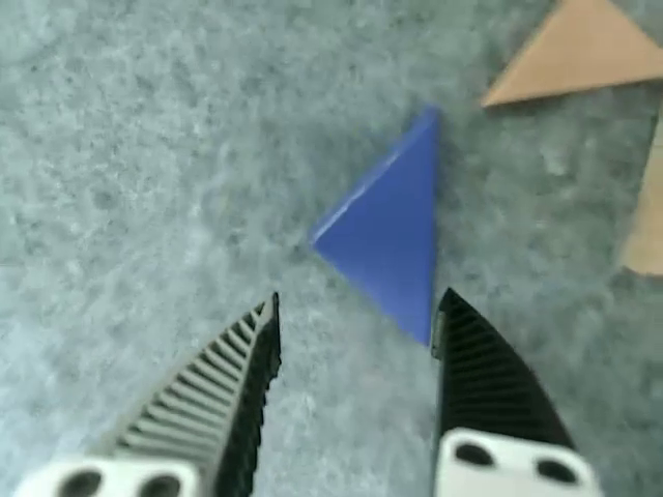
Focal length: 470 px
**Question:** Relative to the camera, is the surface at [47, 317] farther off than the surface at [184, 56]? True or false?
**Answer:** True.

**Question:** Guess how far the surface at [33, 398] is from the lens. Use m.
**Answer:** 0.161 m.

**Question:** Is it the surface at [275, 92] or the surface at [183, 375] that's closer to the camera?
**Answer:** The surface at [183, 375].

